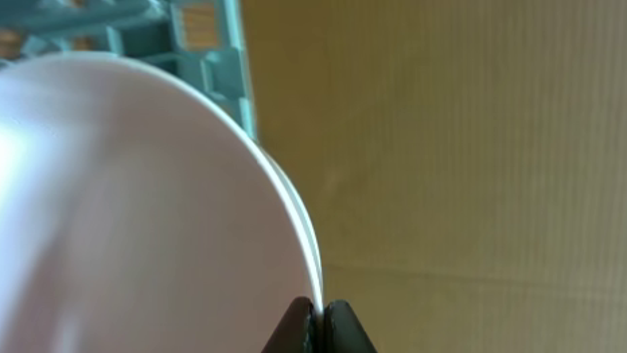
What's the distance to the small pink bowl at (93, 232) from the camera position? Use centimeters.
14.4 cm
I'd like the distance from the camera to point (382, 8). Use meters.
0.401 m
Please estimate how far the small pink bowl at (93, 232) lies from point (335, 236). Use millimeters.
374 mm
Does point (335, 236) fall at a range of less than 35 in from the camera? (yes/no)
Yes
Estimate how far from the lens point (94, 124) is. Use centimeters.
13.3 cm
